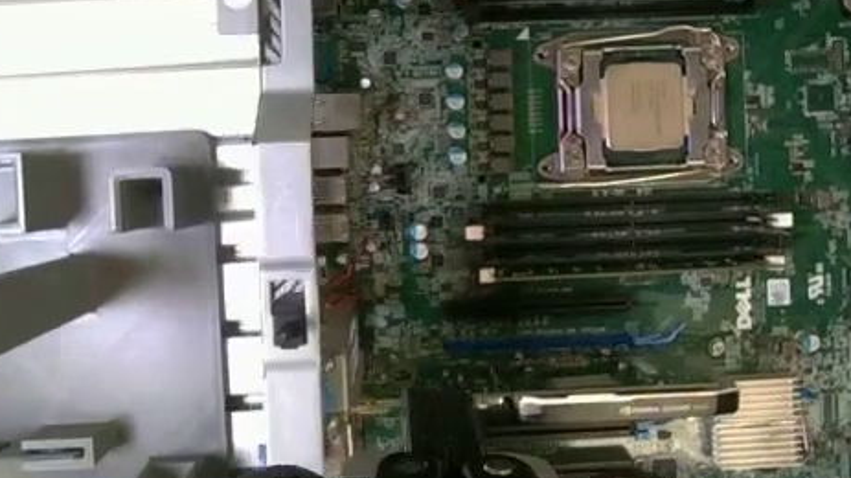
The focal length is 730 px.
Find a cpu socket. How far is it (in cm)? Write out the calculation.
Position in the image: (644, 94)
Edge pixels: (559, 109), (724, 104)
Span in the image = √((724 - 559)² + (109 - 104)²) = 165 px
Physical span ≈ 8.1 cm
Depth = focal length · physical span / span in the image = 730 · 8.1 / 165 = 35.8 cm
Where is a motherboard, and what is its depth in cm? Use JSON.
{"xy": [618, 155], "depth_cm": 35.3}
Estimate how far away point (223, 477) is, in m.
0.373
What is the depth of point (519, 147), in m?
0.358
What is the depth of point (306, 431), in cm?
20.9
